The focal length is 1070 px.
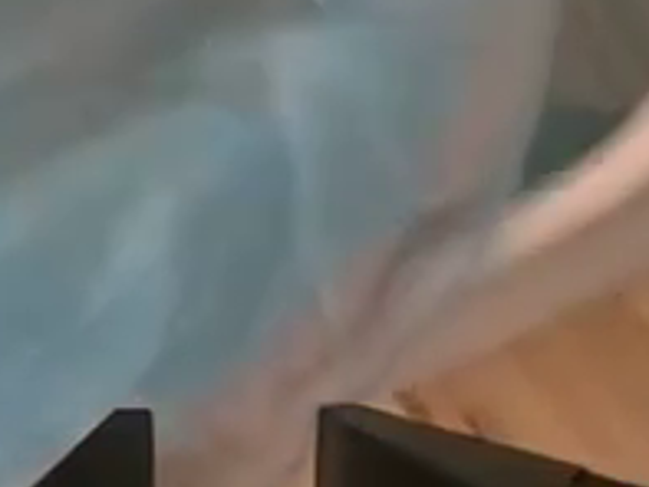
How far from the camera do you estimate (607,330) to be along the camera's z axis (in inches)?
15.34

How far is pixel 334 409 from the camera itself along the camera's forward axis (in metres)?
0.106

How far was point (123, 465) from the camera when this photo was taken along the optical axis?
0.088m

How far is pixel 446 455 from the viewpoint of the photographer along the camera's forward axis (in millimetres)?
88
